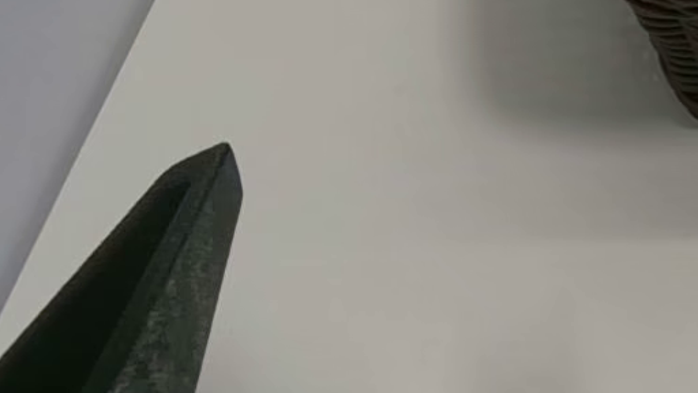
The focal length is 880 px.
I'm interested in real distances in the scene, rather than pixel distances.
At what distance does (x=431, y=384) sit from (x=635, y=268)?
0.078 m

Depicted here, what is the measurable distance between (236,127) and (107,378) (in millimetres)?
306

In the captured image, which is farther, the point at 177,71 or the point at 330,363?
the point at 177,71

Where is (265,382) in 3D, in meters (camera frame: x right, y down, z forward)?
(-0.027, 0.062, 0.300)

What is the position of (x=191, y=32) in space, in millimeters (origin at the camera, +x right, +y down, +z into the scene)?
(-73, -78, 436)

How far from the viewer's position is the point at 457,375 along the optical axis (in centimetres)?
27.9

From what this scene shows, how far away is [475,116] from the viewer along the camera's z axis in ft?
1.147

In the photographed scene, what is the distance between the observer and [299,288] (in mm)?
321

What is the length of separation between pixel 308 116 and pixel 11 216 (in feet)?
0.402

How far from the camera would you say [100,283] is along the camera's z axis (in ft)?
0.316

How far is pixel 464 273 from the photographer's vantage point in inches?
11.96

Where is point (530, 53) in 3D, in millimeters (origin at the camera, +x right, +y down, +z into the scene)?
(77, -60, 364)

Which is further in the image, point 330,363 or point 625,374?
point 330,363

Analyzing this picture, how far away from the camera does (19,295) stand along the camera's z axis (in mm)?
357

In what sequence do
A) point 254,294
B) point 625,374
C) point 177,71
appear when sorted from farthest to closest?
1. point 177,71
2. point 254,294
3. point 625,374

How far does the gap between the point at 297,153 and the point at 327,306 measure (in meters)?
0.077

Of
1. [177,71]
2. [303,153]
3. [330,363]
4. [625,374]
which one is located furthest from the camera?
[177,71]

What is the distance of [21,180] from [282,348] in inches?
5.55

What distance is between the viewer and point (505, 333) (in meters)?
0.284

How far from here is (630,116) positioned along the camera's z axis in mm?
326

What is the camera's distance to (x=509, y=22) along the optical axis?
381 millimetres

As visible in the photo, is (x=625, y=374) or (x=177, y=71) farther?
(x=177, y=71)
